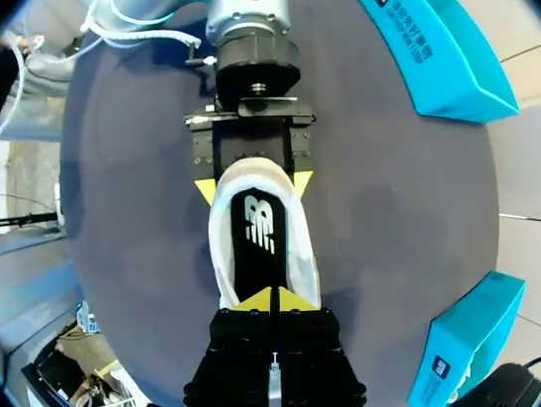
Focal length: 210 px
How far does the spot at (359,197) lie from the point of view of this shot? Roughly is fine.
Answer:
0.27 metres
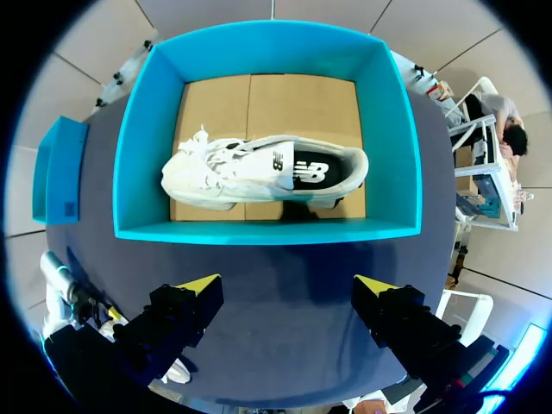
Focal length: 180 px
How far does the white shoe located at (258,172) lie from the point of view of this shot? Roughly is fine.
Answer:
0.19 metres
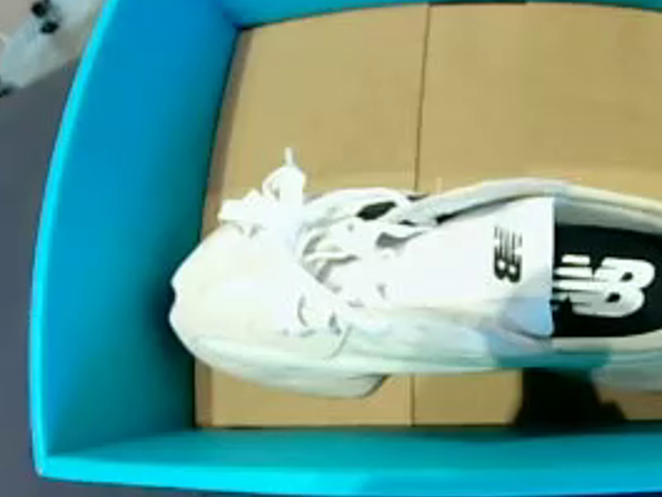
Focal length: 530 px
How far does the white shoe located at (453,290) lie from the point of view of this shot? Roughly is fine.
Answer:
0.19 metres
